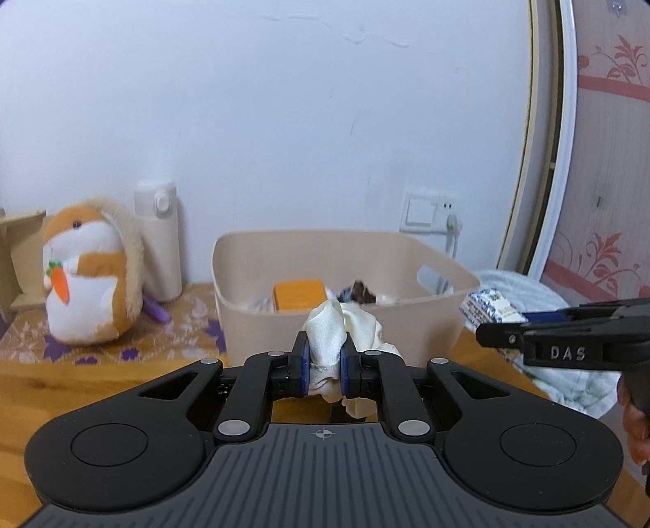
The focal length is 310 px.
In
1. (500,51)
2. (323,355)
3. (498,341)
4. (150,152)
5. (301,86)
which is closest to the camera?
(323,355)

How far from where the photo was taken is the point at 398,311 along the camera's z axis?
264 mm

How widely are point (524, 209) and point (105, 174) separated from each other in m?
0.97

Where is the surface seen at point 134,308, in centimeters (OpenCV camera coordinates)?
(-21.5, 5.0, 29.5)

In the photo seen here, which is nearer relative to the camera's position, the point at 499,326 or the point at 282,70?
the point at 499,326

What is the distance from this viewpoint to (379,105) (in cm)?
48.6

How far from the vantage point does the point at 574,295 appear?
1.897 ft

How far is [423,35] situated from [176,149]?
19.59 inches

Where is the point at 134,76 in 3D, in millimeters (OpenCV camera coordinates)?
(-281, -279, 322)

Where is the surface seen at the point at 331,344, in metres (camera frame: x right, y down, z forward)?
(0.003, 0.034, 0.127)

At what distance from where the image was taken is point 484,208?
683 mm

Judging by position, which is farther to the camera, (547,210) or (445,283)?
(547,210)

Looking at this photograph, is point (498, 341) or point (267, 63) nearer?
point (498, 341)

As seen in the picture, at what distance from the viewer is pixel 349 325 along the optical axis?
137 millimetres

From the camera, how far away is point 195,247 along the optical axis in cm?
47.1

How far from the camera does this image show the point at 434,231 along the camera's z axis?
2.101 ft

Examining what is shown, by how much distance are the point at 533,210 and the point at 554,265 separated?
19.2 centimetres

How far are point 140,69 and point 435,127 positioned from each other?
1.776ft

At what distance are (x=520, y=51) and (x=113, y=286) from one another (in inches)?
38.71

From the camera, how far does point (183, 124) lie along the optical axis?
38.7 cm

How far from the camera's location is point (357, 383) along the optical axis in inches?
3.94

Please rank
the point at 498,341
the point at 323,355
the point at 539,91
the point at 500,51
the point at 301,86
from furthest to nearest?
the point at 539,91, the point at 500,51, the point at 301,86, the point at 498,341, the point at 323,355

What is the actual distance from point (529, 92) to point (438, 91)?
36.4 cm
